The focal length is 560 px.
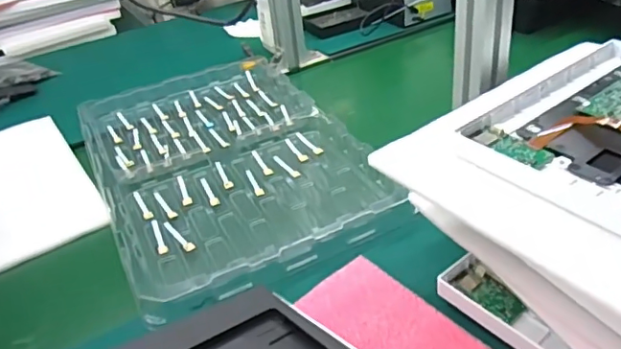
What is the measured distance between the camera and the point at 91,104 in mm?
838

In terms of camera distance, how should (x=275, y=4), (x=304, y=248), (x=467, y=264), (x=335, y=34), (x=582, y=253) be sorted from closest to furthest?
(x=582, y=253) → (x=467, y=264) → (x=304, y=248) → (x=275, y=4) → (x=335, y=34)

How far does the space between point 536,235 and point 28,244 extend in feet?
2.192

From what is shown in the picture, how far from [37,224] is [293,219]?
402mm

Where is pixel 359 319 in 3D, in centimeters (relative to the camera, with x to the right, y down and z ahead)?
(4.2, 12.3, 47.9)

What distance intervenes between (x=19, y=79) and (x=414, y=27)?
0.724 m

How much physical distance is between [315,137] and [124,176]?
25.1 cm

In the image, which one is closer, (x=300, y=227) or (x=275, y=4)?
(x=300, y=227)

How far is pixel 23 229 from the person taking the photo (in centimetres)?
77.9

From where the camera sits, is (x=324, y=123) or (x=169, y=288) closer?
(x=169, y=288)

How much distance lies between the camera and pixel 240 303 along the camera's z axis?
0.456 m

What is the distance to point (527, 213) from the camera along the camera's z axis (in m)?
0.378

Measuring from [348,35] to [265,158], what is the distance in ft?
1.275

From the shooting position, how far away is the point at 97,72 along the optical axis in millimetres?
1037

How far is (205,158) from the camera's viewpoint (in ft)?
2.415

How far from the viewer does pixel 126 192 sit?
2.243 ft

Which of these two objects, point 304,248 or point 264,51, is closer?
point 304,248

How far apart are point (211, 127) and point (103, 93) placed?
0.987 feet

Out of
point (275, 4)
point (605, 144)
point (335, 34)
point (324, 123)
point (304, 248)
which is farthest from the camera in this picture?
point (335, 34)

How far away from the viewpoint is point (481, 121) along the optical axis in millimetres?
459

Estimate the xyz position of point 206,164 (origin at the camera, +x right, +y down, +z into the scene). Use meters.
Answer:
(-0.134, -0.013, 0.725)

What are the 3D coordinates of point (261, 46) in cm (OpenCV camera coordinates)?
(-9.3, -24.2, 104.5)

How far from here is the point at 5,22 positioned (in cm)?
112.0
